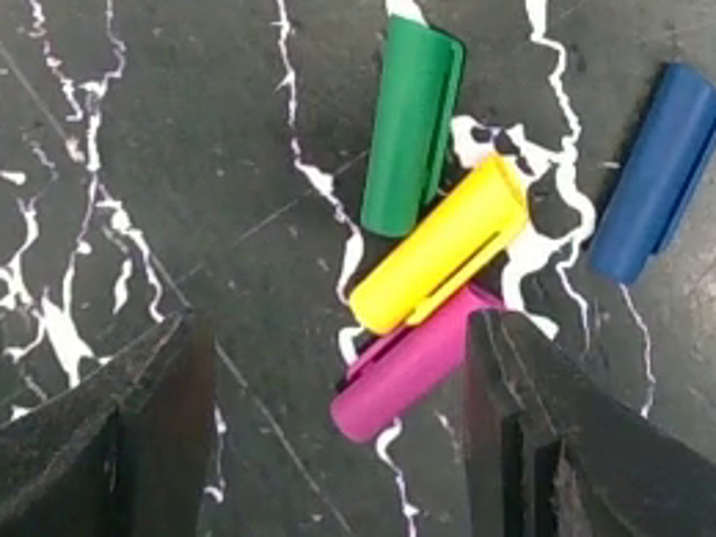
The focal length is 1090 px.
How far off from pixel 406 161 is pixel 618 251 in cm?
4.4

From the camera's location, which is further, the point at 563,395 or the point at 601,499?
the point at 563,395

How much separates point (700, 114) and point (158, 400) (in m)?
0.122

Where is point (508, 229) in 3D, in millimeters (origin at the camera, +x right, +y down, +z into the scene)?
(29, -8, 207)

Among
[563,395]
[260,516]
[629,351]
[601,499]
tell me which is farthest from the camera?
[260,516]

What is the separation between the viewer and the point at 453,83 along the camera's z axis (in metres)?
0.204

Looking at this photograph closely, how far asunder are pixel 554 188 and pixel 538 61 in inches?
0.99

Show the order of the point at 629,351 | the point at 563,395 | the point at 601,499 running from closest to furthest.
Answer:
1. the point at 601,499
2. the point at 563,395
3. the point at 629,351

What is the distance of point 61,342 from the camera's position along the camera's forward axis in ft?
0.785

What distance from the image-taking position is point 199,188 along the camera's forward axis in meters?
0.224

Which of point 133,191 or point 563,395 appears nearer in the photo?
point 563,395

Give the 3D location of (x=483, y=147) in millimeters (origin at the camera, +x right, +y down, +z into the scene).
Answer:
(25, -24, 212)

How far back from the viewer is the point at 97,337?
0.238m

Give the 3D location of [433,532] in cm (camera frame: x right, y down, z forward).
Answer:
(1.7, 5.7, 23.8)

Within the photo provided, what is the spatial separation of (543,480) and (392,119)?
12.2cm

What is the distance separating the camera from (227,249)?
0.744 ft

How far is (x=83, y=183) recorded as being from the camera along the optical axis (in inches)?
8.97

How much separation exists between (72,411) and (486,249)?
0.118 metres

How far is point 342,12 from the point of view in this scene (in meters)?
0.209

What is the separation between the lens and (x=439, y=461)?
9.16 inches

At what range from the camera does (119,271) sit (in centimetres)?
23.2

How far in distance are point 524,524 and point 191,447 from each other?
1.95 inches
